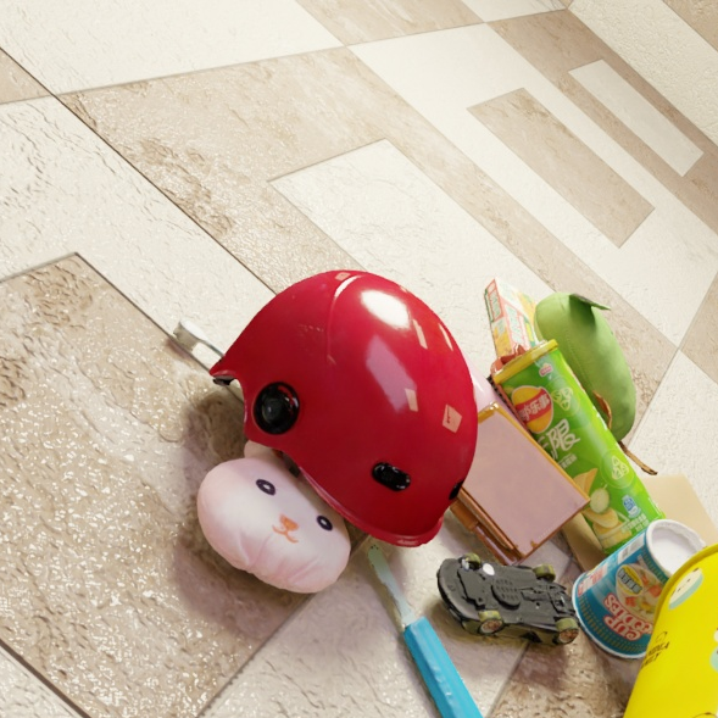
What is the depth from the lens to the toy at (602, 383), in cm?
122.1
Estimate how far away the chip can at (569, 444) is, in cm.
109.2
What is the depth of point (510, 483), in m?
0.987
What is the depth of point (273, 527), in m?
0.812
